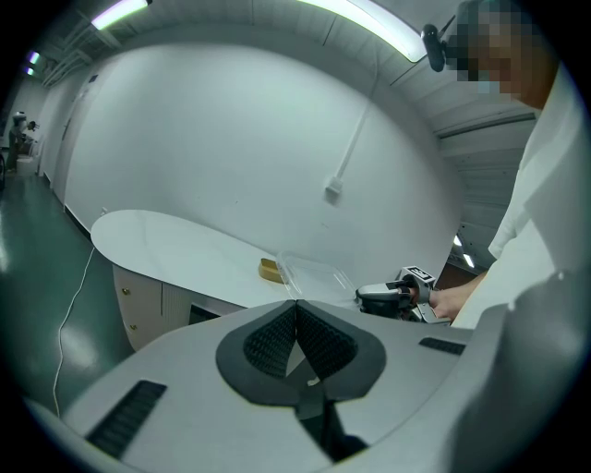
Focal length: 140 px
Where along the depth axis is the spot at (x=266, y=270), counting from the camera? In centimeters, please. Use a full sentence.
Looking through the camera, the spot at (x=266, y=270) is about 56.7 centimeters away.
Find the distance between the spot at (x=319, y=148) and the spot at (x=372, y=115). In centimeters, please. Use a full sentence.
As the crow flies, the spot at (x=319, y=148) to the spot at (x=372, y=115) is 60.4 centimeters.
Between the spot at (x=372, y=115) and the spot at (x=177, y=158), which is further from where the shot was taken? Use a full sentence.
From the camera's viewpoint, the farther of the spot at (x=177, y=158) and the spot at (x=372, y=115) is the spot at (x=372, y=115).
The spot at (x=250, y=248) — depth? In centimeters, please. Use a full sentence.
From the lens, the spot at (x=250, y=248) is about 81.5 centimeters away.
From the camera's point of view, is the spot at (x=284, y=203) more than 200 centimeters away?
no
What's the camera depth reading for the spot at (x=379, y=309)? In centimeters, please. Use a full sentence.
The camera is separated from the spot at (x=379, y=309) by 22.7 centimeters.
